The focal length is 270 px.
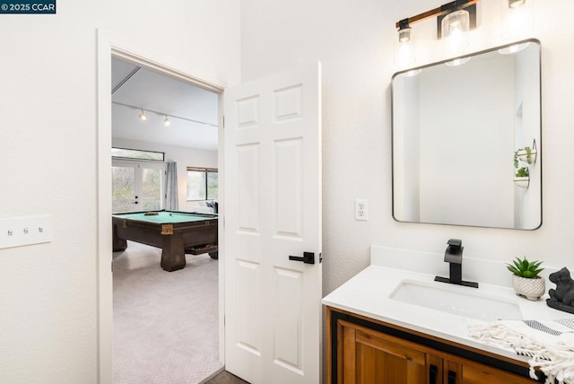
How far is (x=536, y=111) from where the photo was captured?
3.80ft

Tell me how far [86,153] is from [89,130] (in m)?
0.12

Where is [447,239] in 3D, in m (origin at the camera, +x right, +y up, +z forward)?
(0.82, -0.24, 1.36)

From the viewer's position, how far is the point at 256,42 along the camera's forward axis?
2.02 m

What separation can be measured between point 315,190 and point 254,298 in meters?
0.85

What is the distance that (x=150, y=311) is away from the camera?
289 centimetres

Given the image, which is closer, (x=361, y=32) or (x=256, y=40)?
(x=361, y=32)

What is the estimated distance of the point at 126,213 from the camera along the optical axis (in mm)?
5562

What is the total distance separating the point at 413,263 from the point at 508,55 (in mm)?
1069

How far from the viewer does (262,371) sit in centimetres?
174

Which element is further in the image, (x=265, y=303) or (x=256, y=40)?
(x=256, y=40)

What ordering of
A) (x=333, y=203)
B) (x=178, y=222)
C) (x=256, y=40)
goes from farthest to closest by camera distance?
(x=178, y=222) > (x=256, y=40) > (x=333, y=203)

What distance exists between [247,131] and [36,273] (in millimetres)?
1284

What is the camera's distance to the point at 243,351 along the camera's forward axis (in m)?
1.84

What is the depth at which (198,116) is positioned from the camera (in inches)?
240

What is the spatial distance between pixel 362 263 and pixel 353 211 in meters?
0.31

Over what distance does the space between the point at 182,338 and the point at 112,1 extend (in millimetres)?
2492

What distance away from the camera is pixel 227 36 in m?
2.01

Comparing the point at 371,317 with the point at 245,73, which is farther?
the point at 245,73

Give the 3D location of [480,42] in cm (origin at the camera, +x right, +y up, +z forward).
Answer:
(91, 70, 127)

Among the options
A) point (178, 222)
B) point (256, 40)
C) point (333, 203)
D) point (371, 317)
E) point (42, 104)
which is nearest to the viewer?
point (371, 317)

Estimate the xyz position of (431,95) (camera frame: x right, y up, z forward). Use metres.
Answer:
(0.76, 0.50, 1.40)

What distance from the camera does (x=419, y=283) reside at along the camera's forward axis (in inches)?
51.0
